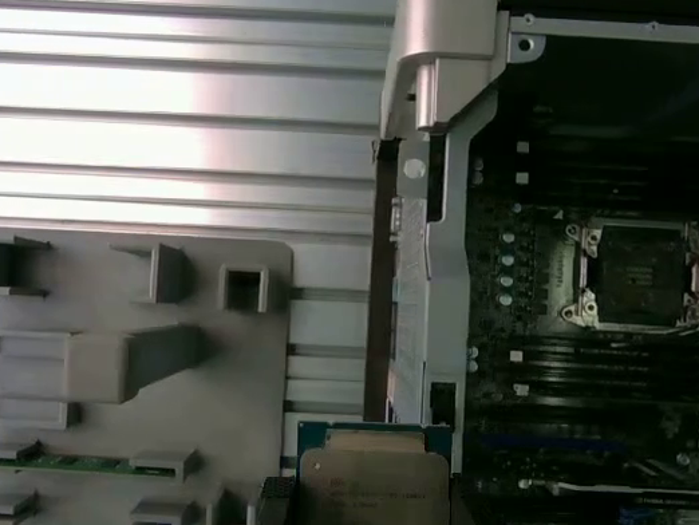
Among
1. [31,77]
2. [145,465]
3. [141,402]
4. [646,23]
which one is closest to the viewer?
[646,23]

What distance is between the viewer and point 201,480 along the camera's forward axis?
357 mm

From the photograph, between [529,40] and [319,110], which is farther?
[319,110]

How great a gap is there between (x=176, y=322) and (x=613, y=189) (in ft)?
1.020

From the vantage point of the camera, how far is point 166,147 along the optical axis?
382mm

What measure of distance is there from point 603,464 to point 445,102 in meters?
0.239

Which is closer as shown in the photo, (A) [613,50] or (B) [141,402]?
(A) [613,50]

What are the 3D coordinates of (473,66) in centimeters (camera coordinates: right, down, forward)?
(4.9, -7.8, 21.5)

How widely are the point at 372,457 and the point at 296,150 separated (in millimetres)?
275

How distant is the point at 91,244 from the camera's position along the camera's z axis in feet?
1.211

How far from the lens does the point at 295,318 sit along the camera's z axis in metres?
0.374

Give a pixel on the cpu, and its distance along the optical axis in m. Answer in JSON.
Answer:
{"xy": [372, 517], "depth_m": 0.146}

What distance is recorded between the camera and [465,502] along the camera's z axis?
13.3 centimetres

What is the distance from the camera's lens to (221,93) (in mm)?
385

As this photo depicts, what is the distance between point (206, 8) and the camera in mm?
390

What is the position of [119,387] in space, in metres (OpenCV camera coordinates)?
(-0.100, 0.054, 0.225)

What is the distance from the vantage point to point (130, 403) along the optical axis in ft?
1.182

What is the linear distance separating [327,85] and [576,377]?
0.870ft
